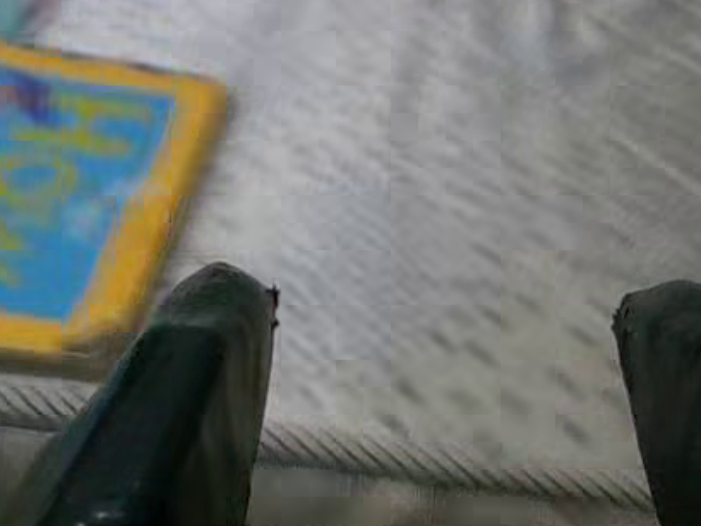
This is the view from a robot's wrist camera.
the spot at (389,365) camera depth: 23.2 centimeters
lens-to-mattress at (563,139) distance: 33.4 centimeters
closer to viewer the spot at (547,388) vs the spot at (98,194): The spot at (547,388)
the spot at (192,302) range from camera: 8.2 centimeters
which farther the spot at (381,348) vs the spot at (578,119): The spot at (578,119)
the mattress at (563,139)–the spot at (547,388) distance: 14.9 centimeters
